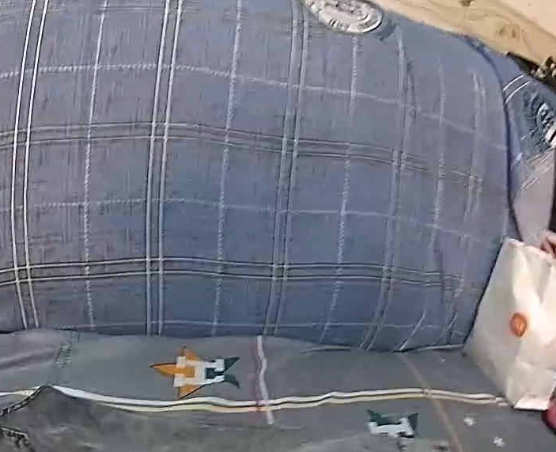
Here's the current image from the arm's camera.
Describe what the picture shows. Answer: A big blue plaid pillow rests on grey fabric printed with stars and stripes, with a white bag standing at the right side.
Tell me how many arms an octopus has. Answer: An octopus has eight arms.
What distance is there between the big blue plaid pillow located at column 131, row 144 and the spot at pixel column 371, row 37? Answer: The distance of the big blue plaid pillow located at column 131, row 144 from the spot at pixel column 371, row 37 is about 35.2 centimeters.
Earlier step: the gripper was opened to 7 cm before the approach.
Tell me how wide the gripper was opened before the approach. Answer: The gripper was opened to 7 cm.
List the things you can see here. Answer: There is a blue plaid pillow, a white bag with a small orange mark, and grey fabric with star designs.
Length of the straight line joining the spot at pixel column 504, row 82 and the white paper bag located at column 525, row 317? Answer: The distance separating the spot at pixel column 504, row 82 and the white paper bag located at column 525, row 317 is roughly 38.6 centimeters.
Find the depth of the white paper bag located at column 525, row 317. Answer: The white paper bag located at column 525, row 317 sits 63.8 centimeters from the camera.
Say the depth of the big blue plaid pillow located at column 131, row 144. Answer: By my estimate, the big blue plaid pillow located at column 131, row 144 is 54.3 centimeters from the camera.
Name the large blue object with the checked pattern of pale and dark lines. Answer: A plaid pillow or cushion
